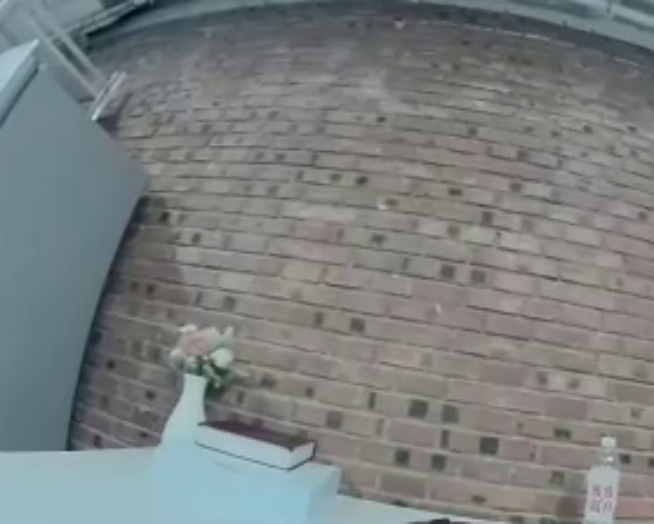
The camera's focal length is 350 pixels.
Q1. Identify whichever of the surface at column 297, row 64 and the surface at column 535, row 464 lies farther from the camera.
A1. the surface at column 297, row 64

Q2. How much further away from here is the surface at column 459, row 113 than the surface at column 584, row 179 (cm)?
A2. 20.7 centimeters

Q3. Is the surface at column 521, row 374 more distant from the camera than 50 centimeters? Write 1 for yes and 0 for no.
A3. 1

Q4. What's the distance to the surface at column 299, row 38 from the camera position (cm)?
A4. 145.6 centimeters

